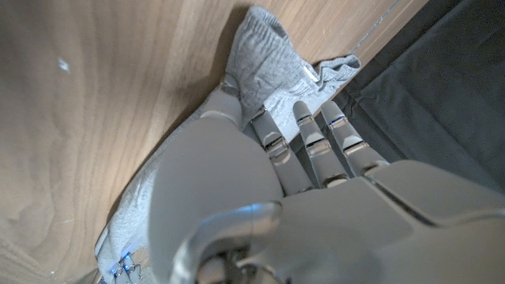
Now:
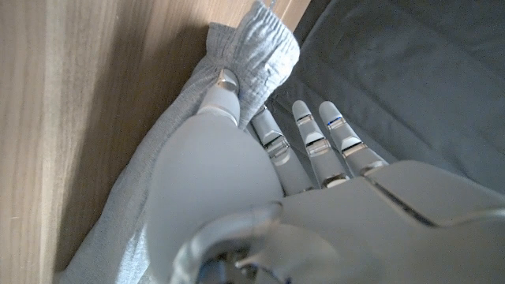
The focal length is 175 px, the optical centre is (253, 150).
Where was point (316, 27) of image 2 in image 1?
[449, 18]
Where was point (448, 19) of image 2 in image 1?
out of view
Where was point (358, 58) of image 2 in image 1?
out of view
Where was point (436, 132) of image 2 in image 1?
out of view
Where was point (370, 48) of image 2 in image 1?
out of view
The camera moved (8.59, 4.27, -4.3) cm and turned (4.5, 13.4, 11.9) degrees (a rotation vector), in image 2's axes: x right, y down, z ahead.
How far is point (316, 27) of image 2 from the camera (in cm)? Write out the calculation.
In image 1: (449, 18)
Lens distortion: small, but non-square pixels can throw off triangulation
Depth by eye ≈ 59.4 cm
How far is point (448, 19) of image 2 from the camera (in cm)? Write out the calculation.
In image 1: out of view, so can't triangulate
Depth by eye ≈ 47.9 cm
